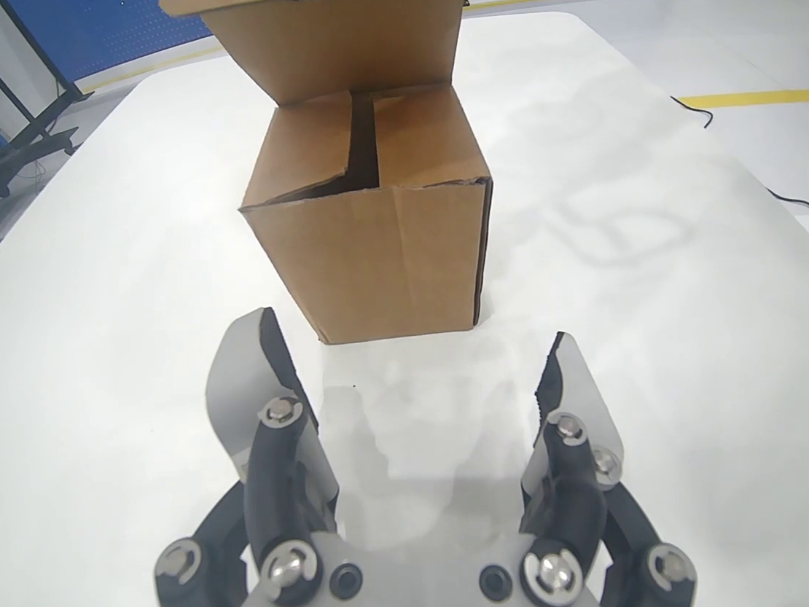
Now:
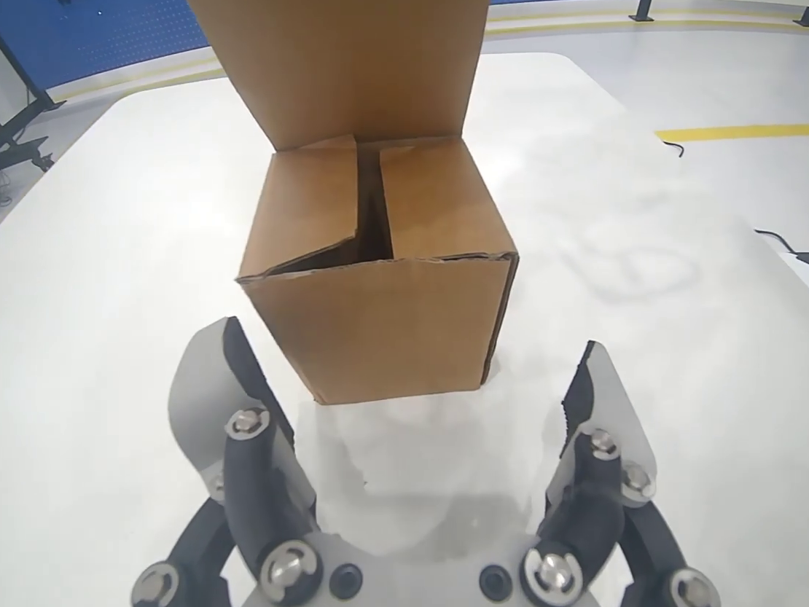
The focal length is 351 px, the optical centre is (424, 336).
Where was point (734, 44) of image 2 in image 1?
[768, 6]
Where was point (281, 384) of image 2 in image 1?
[289, 326]
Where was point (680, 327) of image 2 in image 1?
[658, 276]
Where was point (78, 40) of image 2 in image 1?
[101, 31]
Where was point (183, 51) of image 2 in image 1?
[202, 37]
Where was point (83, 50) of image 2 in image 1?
[106, 41]
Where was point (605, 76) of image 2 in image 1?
[630, 42]
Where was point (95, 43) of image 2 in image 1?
[118, 33]
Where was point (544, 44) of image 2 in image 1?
[566, 11]
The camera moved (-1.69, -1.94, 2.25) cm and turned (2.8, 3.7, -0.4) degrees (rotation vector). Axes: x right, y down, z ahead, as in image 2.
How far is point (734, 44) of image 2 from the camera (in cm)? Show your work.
Same point in image 1: (768, 6)
Lens distortion: too large to triangulate
Estimated depth ≈ 213.9 cm
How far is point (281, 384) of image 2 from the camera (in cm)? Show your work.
Same point in image 1: (289, 326)
Lens distortion: small
Corrected for the turn = (289, 326) rotated by (-2.8, -3.7, 0.4) degrees = (262, 342)
Parallax in y = 342 - 384 = -42 px
Pixels from centre = 342 - 336 = 6 px
Depth = (focal length · move down - pixels from centre · move ahead) / parallax = (351 · (-1.94) - 6 · 2.25) / (-42) = (-680.94 - 13.5) / (-42) = -694.44 / (-42) = 16.5 cm
